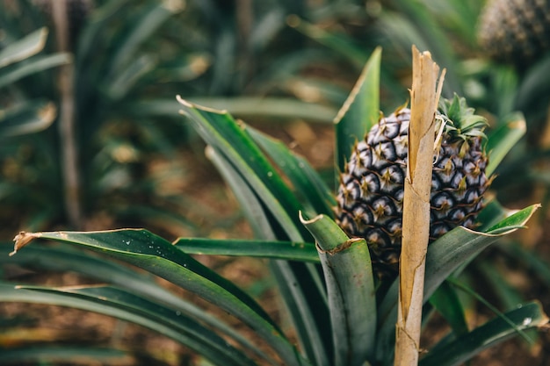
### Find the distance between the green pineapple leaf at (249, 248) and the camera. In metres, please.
0.70

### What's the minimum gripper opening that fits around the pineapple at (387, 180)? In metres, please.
0.10

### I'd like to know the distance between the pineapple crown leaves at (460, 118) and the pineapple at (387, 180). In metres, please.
0.07

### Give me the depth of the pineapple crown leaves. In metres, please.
0.68

